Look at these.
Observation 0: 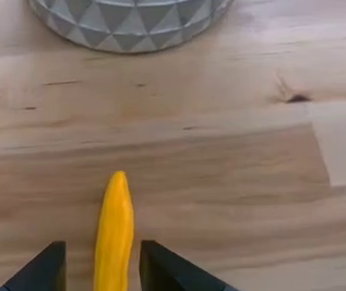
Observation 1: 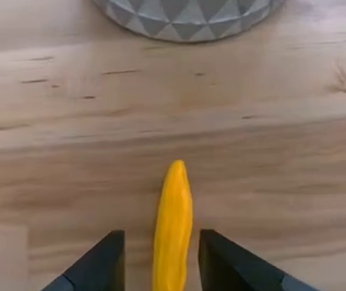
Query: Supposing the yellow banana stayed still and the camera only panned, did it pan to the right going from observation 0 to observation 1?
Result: no
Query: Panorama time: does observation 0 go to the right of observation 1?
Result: yes
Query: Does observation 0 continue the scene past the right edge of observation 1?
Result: yes
